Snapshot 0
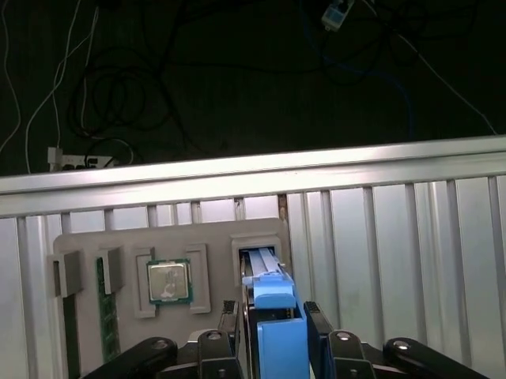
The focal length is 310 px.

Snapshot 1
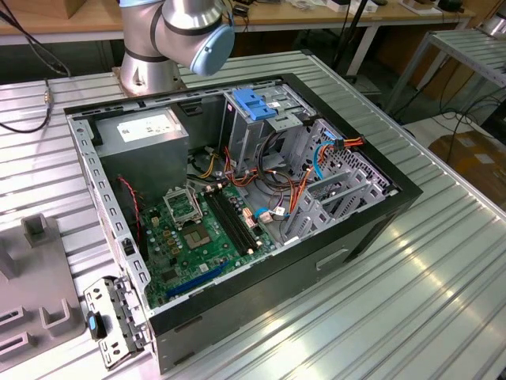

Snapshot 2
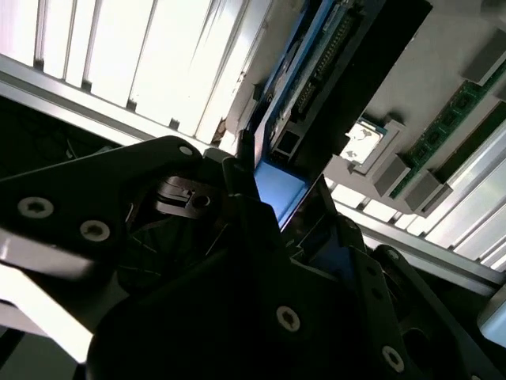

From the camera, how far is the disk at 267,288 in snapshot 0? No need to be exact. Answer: roughly 6 inches
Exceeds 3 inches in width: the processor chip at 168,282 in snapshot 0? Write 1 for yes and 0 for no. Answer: 0
